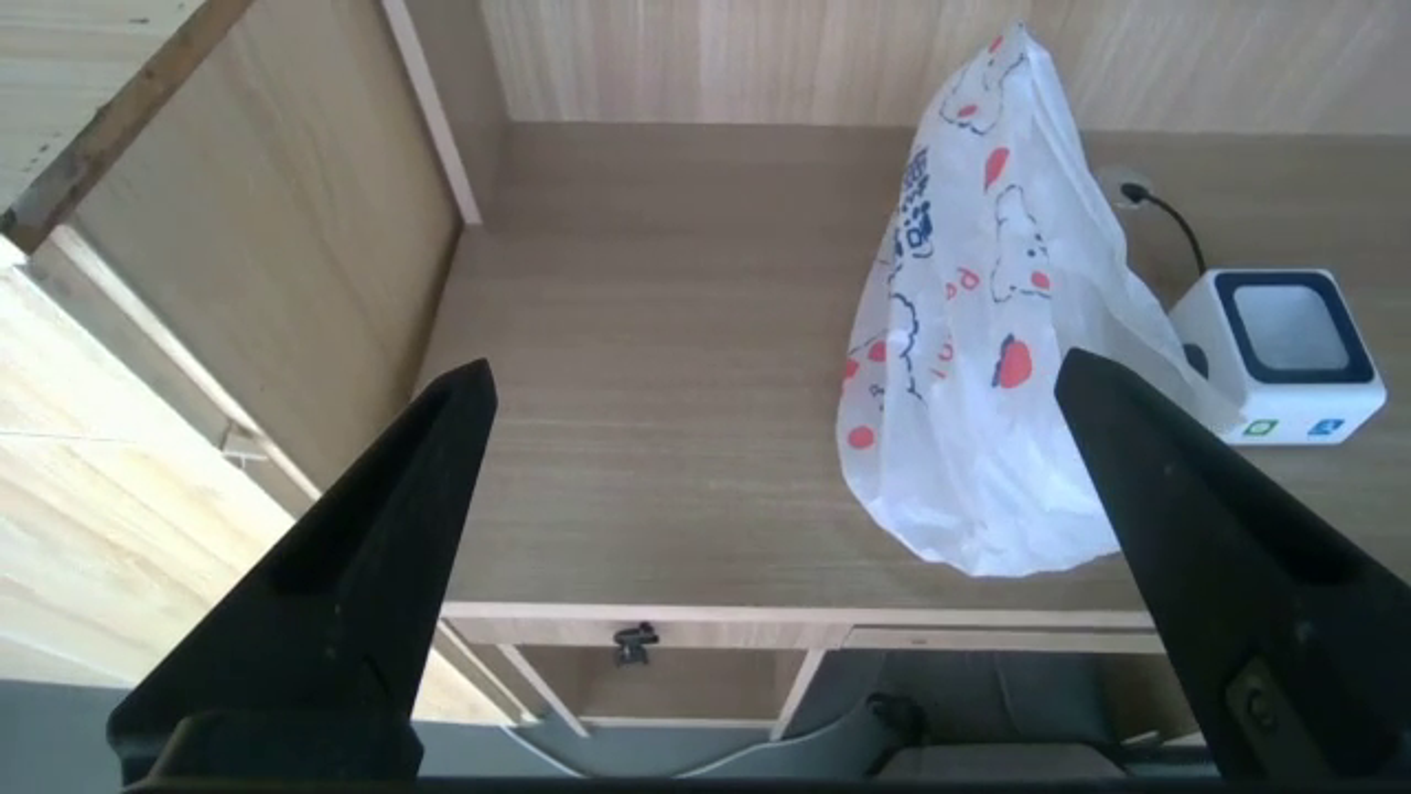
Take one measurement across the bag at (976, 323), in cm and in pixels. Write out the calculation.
Real span ≈ 26.9 cm
Opposite edges: (903, 182), (1098, 555)
Apparent span = √((1098 - 903)² + (555 - 182)²) = 421 px
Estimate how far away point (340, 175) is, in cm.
45.1
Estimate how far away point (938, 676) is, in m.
1.085
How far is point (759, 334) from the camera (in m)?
0.556
